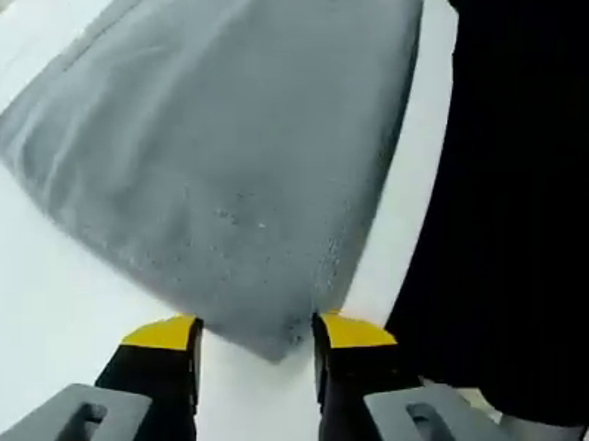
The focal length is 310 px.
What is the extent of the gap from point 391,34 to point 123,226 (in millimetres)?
232

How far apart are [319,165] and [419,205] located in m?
0.059

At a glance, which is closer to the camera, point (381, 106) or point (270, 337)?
point (270, 337)

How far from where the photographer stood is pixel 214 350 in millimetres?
137

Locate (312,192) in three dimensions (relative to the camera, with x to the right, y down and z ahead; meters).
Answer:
(0.009, -0.014, 0.158)

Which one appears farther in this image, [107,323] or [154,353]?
[107,323]

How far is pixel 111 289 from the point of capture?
149 millimetres

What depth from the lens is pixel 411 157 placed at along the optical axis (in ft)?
0.558

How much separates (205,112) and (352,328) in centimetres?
15.3

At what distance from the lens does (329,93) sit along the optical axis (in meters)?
0.182

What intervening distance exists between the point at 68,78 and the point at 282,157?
241mm

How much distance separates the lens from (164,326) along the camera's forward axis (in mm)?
99

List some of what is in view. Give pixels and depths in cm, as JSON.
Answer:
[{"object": "grey towel", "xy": [216, 114], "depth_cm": 18.2}]

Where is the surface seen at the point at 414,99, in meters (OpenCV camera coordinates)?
(0.081, -0.077, 0.185)

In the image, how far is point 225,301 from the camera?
0.139 metres

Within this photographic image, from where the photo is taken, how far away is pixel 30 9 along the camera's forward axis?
1.270 feet

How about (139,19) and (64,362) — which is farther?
(139,19)

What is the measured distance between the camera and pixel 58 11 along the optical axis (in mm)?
328
